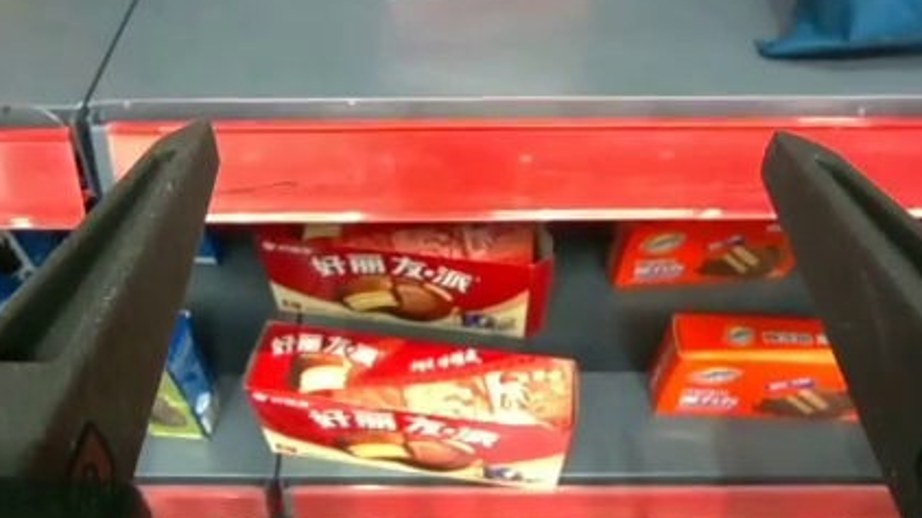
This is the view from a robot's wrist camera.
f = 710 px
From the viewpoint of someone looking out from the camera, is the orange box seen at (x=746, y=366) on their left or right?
right
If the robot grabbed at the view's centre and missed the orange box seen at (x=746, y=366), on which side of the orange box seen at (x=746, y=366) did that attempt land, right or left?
left
